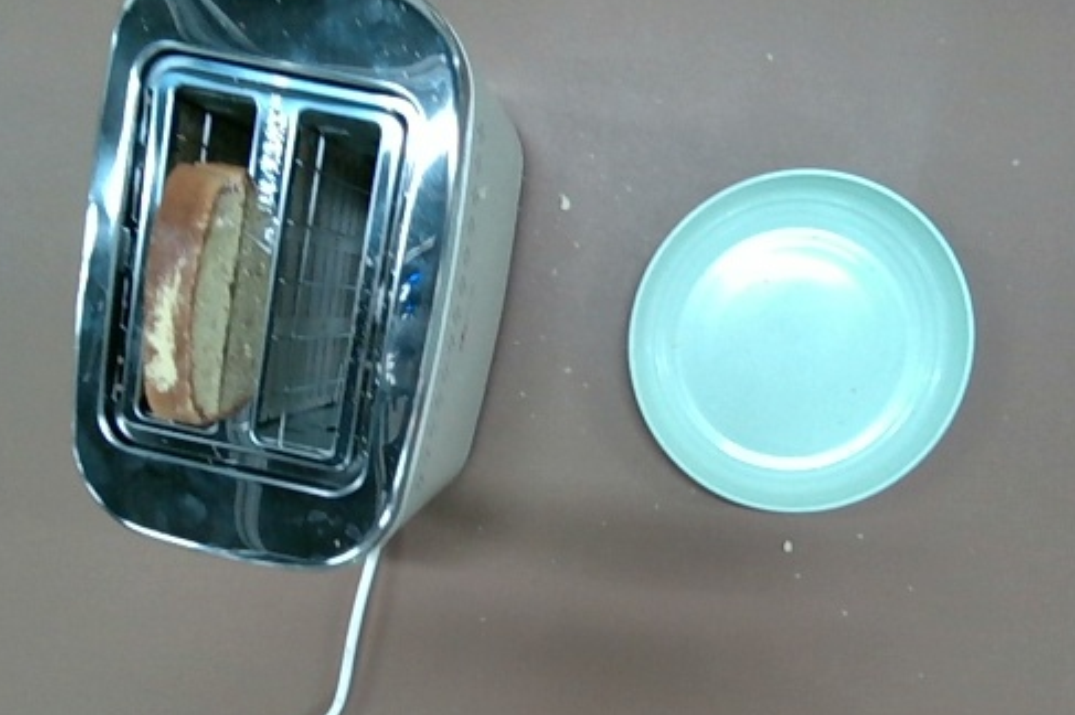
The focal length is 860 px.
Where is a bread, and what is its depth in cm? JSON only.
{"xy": [208, 261], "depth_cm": 31.7}
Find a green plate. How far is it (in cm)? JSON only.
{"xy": [802, 332], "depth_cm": 51.4}
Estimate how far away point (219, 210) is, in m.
0.319
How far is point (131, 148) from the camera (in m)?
0.346
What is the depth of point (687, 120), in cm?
50.2
